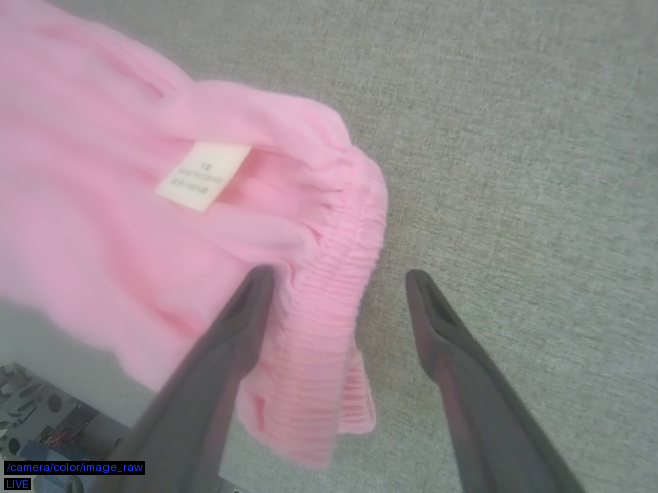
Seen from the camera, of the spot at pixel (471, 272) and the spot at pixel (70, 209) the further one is the spot at pixel (70, 209).
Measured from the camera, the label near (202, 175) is 132 mm away.
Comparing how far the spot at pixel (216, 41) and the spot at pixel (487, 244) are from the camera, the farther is the spot at pixel (216, 41).
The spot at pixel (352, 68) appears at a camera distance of 138 mm.
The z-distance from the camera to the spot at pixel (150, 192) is 145 mm.
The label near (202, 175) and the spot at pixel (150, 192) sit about 31 mm from each other.
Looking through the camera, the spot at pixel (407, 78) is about 134 mm away.
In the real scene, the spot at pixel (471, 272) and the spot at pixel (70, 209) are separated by 181 mm, point to point.
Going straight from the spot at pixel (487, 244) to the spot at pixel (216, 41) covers 148 mm.
